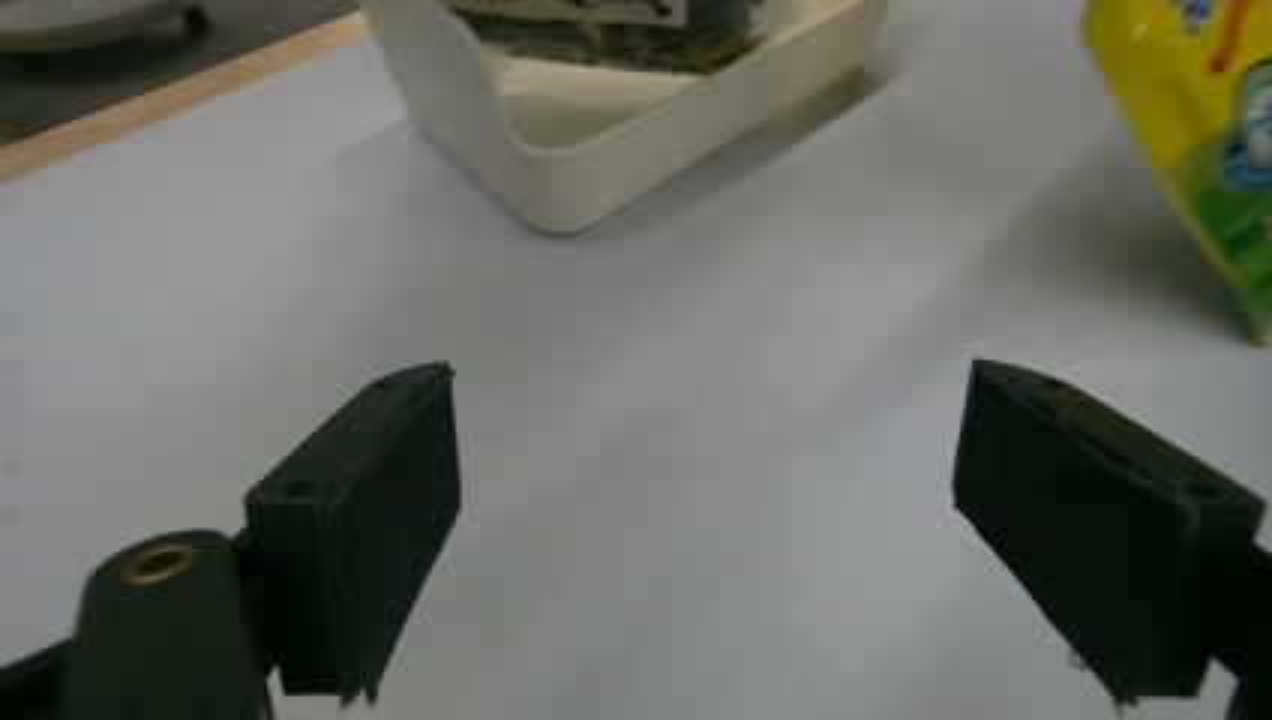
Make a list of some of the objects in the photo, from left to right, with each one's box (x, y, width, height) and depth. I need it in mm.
1. white plastic basket: [360, 0, 528, 234]; 225 mm
2. yellow green snack bag: [1083, 0, 189, 345]; 204 mm

